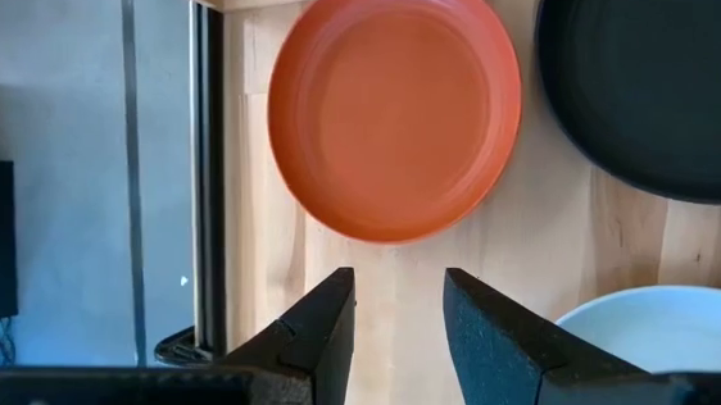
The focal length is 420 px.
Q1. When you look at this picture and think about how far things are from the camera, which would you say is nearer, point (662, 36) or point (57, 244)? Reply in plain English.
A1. Should be point (662, 36).

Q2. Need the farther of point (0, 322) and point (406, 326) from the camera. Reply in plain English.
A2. Point (0, 322) is further.

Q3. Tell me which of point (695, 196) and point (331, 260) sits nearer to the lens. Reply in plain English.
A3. Point (695, 196) is in front.

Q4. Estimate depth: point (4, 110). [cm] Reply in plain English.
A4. Maybe 217.9cm.

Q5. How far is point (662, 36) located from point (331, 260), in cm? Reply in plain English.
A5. Straight line: 28.3cm.

